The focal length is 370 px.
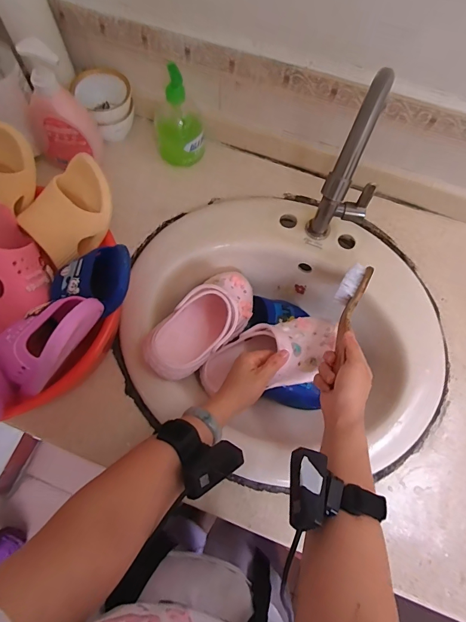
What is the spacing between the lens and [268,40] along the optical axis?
20.83 inches

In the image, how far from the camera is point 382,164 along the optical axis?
2.007 ft

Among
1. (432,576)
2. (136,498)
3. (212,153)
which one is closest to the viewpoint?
(136,498)

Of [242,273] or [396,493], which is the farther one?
[242,273]

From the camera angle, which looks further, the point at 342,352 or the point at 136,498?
the point at 342,352

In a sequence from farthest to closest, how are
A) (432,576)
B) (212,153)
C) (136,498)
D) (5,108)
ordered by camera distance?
(212,153), (5,108), (432,576), (136,498)

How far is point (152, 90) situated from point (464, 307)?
0.659 metres

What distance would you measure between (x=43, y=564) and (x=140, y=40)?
70.2cm

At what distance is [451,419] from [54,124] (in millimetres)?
744

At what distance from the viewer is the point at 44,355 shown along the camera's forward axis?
337 millimetres

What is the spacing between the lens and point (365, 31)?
1.593 feet

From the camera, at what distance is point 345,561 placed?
319 millimetres

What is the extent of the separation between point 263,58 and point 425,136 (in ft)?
0.887

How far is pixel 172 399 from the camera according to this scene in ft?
1.781

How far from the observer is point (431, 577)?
0.465 m

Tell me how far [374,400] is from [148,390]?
0.337 m

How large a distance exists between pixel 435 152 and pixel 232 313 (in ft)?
1.324

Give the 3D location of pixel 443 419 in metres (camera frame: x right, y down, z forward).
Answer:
(0.303, 0.156, 0.532)

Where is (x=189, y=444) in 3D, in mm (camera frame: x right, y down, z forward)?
(-49, 149, 413)

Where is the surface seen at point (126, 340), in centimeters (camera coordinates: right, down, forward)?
(-16.0, 4.4, 55.8)

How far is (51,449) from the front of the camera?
4.097ft

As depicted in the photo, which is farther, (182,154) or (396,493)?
(182,154)

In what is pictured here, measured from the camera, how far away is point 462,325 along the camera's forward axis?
1.931 feet
